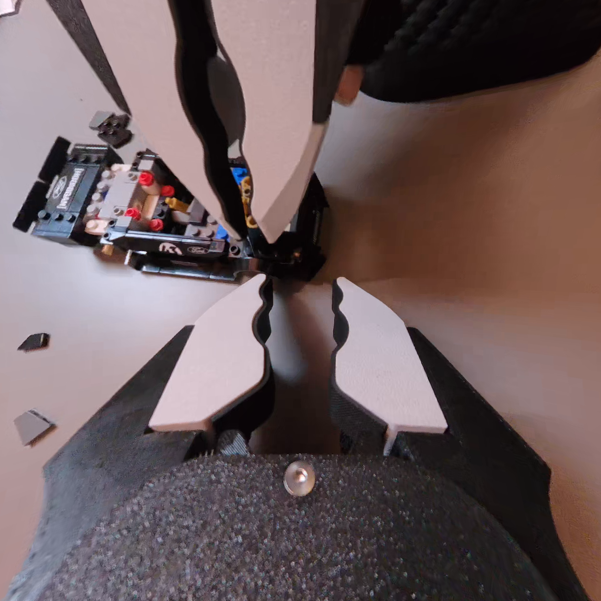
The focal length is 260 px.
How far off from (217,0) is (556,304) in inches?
7.43

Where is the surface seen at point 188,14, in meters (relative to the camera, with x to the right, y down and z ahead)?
(-0.030, -0.078, 0.071)

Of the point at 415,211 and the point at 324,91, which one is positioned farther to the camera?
the point at 415,211

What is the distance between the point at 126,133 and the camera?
7.74 inches

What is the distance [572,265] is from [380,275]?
0.105 meters

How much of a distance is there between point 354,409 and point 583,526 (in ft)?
0.441

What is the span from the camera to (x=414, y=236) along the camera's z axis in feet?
0.511

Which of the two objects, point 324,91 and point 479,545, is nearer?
point 479,545

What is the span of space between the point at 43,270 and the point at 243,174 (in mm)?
146

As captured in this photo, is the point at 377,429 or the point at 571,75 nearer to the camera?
the point at 377,429

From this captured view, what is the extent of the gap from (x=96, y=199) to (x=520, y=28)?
0.949 feet

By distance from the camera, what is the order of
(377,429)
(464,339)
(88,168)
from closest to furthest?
1. (377,429)
2. (464,339)
3. (88,168)

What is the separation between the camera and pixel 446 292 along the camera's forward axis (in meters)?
0.145

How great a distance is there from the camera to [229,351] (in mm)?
82

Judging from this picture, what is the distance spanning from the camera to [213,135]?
0.303ft

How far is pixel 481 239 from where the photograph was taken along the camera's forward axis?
0.497 feet

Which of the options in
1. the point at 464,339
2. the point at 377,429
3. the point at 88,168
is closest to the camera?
the point at 377,429

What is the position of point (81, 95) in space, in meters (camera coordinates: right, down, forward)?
(-0.180, -0.169, 0.217)

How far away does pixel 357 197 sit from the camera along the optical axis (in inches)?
6.59

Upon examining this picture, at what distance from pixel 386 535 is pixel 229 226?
110mm

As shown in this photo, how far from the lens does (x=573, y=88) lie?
175 mm

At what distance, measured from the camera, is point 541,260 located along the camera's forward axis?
5.69 inches

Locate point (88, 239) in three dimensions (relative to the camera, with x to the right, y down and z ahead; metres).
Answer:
(-0.125, -0.036, 0.156)
